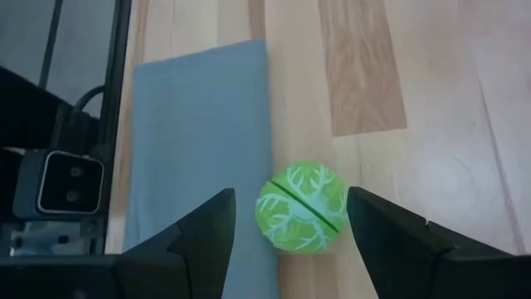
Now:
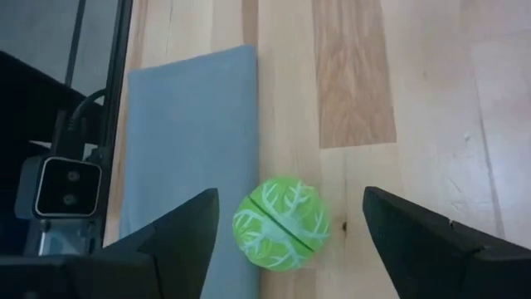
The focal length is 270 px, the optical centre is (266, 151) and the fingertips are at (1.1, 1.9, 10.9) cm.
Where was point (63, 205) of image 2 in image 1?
[66, 202]
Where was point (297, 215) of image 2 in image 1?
[324, 196]
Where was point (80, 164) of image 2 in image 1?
[83, 159]
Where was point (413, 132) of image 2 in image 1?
[422, 118]
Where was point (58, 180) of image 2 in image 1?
[61, 176]
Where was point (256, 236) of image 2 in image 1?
[283, 218]
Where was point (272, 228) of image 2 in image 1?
[299, 209]
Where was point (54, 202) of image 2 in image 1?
[57, 198]
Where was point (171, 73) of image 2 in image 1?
[179, 66]
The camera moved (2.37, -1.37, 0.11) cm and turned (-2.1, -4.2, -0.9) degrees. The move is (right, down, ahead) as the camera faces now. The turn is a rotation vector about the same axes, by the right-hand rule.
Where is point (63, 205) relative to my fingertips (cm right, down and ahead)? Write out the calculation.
Match in image 1: (66, 202)
Lens distortion: small
With the camera's turn undone = (66, 202) rotated by (2.1, 4.2, 0.9) degrees = (96, 187)
Shift in x = 96 - 63 = 33 px
Pixels from centre = 96 - 266 = -170 px
Depth = (focal length · move right - pixels from centre · move ahead) / shift = (270 · 2.37 - (-170) · 0.11) / 33 = (639.9 - (-18.7)) / 33 = 658.6 / 33 = 20.0 cm
Right of the camera ≈ -15.2 cm
Down from the camera ≈ 4.1 cm
From the fingertips = (right, down, depth) - fingertips = (-15.2, 4.1, 20.0) - (1.1, 1.9, 10.9) = (-16.3, 2.2, 9.1) cm
Is that point where the fingertips would close? no
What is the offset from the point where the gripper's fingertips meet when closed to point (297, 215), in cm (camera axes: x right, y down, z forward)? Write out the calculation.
Match in image 1: (324, 196)
Lens distortion: small
With the camera's turn undone = (324, 196) rotated by (2.1, 4.2, 0.9) degrees = (344, 188)
Shift in x = 344 - 297 = 47 px
Pixels from centre = 344 - 266 = 78 px
Depth = (focal length · move right - pixels from centre · move ahead) / shift = (270 · 2.37 - 78 · 0.11) / 47 = (639.9 - 8.58) / 47 = 631.32 / 47 = 13.4 cm
Right of the camera = (x - centre x) · depth / focal length = (297 - 266) · 13.4 / 270 = 1.5 cm
Down from the camera = (y - centre y) · depth / focal length = (215 - 151) · 13.4 / 270 = 3.2 cm
From the fingertips = (right, down, depth) - fingertips = (1.5, 3.2, 13.4) - (1.1, 1.9, 10.9) = (0.4, 1.3, 2.5) cm
Is that point where the fingertips would close? no
